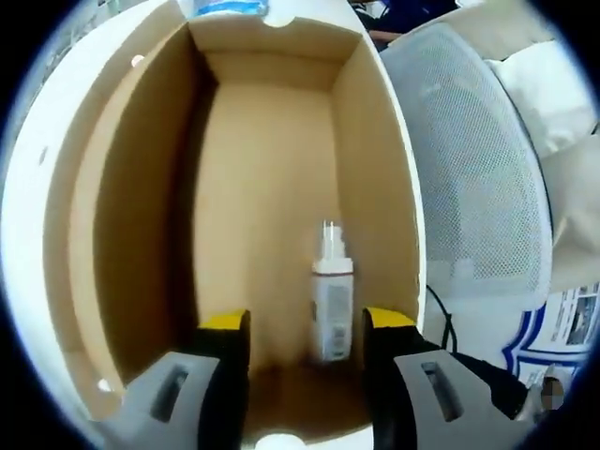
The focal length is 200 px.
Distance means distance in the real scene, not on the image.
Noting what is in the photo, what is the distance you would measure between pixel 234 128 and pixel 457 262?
0.916 feet

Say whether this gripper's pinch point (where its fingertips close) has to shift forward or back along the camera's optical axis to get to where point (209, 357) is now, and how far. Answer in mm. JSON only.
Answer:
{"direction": "back", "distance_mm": 66}

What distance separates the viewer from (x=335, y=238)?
14.4 cm

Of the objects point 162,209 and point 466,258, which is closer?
point 162,209

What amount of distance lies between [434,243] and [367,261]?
0.143 m

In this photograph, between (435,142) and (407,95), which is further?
(407,95)

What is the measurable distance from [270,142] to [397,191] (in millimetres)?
118

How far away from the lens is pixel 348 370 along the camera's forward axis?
130mm

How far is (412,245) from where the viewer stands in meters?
0.088

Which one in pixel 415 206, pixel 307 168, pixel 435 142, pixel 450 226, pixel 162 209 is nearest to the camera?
pixel 415 206

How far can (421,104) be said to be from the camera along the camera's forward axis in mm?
227

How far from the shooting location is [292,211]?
0.162 m

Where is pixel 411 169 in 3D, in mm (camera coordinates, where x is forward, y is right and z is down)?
(90, 54, -28)

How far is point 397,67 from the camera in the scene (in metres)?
0.240

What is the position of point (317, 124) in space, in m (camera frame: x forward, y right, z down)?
(0.181, 0.010, -0.099)

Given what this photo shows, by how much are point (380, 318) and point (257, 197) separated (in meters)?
0.124

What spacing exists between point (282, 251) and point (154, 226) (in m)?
0.100

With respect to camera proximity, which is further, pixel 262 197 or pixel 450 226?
pixel 450 226

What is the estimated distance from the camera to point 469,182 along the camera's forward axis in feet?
0.600

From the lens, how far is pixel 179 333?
0.119m

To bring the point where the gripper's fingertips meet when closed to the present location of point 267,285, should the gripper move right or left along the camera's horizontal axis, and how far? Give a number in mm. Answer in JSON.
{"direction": "left", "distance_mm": 28}

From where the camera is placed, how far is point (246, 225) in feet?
0.493

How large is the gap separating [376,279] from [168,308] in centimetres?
15.2

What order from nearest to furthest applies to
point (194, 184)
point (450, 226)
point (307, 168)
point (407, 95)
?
point (194, 184), point (307, 168), point (450, 226), point (407, 95)

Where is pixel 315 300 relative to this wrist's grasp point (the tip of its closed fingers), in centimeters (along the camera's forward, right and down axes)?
(1.2, 0.9, 0.6)

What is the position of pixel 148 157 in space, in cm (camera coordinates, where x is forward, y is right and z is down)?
(9.2, -10.2, -4.3)

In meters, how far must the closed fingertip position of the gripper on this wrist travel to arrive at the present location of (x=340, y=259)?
0.039
